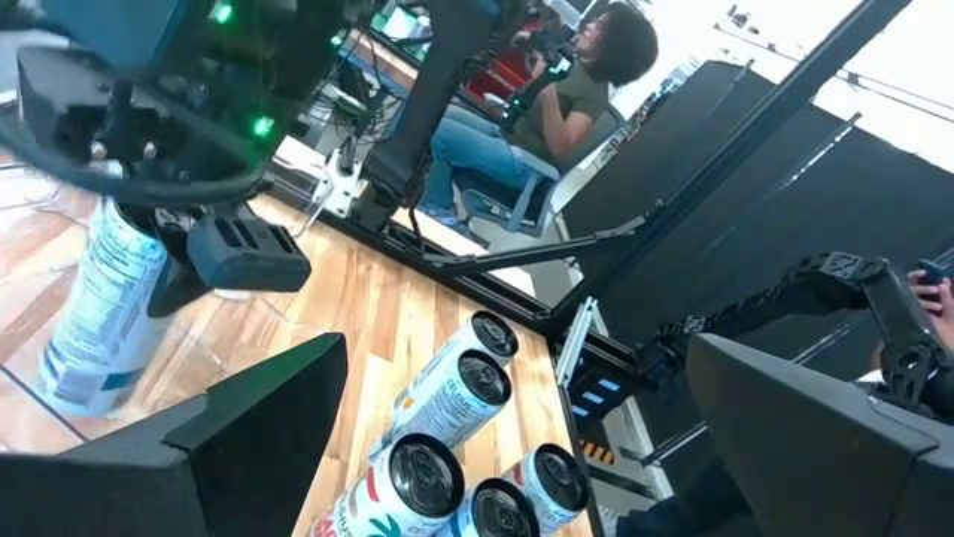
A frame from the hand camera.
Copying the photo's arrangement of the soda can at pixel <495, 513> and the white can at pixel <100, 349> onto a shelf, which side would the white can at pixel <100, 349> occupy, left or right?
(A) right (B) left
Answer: (B)
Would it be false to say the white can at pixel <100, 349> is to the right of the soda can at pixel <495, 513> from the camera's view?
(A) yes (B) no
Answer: (A)
